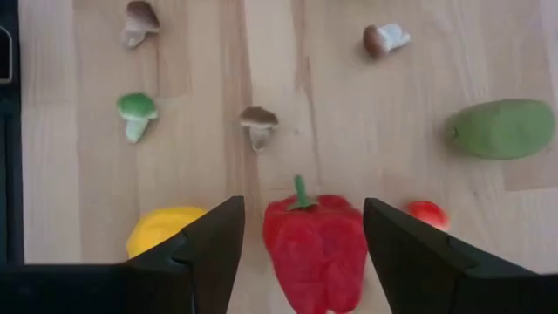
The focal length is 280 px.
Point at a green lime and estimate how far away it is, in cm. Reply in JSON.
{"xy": [501, 128], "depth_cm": 18.1}
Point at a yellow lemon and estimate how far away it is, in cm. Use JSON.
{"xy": [161, 228], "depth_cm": 17.6}
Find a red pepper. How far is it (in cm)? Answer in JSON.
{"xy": [315, 249], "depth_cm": 15.0}
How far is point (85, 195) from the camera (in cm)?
21.8
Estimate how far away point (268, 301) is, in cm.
21.1
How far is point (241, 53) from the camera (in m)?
0.225
